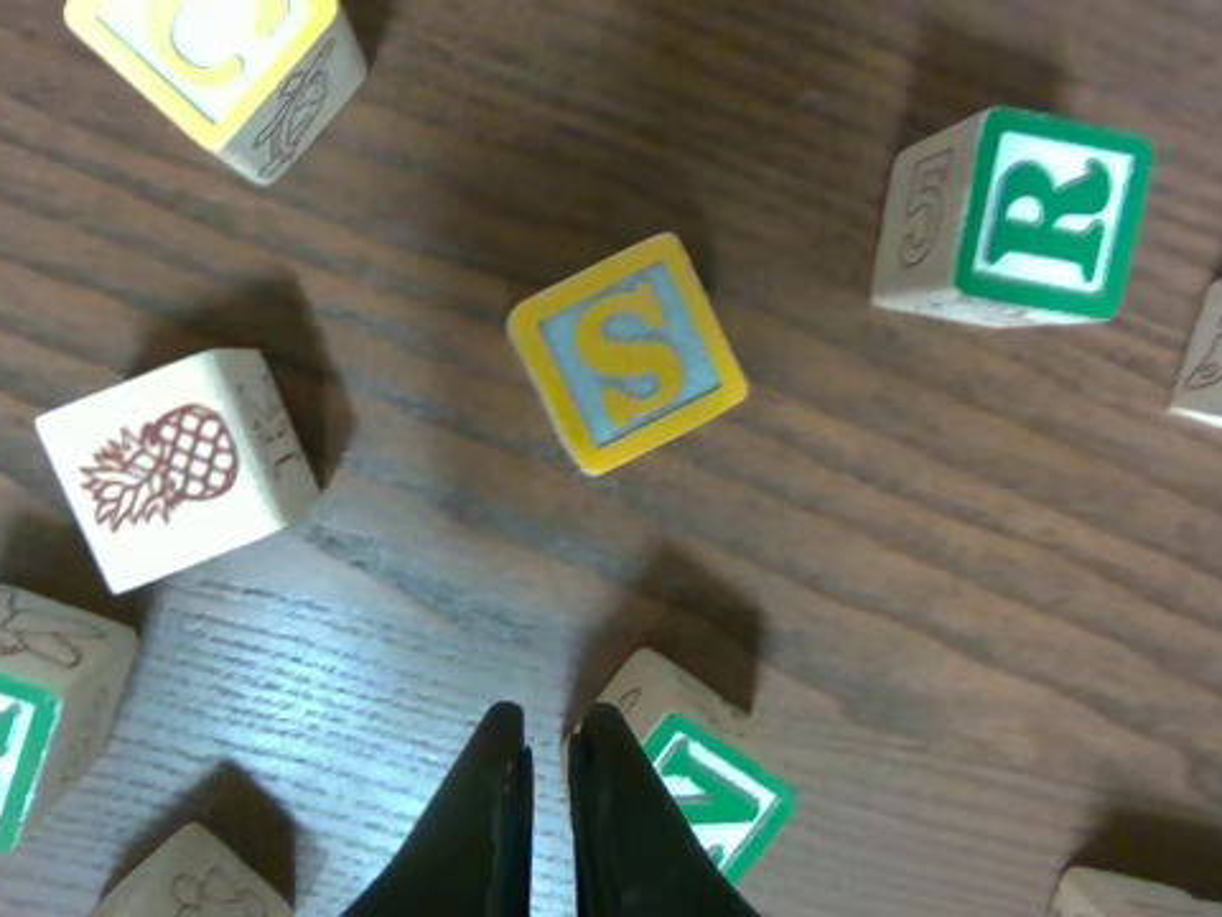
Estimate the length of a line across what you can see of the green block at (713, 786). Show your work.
Real size ≈ 2.9 cm
Edge pixels: (654, 727), (770, 843)
Size in the image = sqrt((770 - 654)^2 + (843 - 727)^2) = 164 px
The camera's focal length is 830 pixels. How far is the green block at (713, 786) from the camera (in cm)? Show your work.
Depth = focal length * real size / size in the image = 830 * 2.9 / 164 = 14.7 cm
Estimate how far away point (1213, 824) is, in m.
0.182
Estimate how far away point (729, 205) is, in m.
0.159
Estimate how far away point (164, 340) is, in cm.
15.5
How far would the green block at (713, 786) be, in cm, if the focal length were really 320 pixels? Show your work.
Depth = focal length * real size / size in the image = 320 * 2.9 / 164 = 5.7 cm
